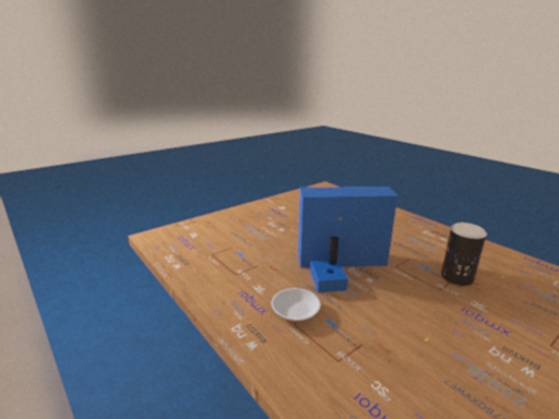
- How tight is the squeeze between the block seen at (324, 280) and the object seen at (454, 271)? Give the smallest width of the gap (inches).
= 8.6
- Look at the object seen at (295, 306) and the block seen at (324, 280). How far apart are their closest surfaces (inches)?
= 1.1
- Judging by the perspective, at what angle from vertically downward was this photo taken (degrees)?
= 67
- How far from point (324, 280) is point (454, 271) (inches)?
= 10.8
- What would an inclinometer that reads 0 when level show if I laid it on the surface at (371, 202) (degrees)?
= 88
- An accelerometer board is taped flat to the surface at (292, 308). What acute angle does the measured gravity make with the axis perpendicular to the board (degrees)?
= 0
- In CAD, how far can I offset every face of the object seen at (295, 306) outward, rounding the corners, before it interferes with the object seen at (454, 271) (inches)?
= 11.6
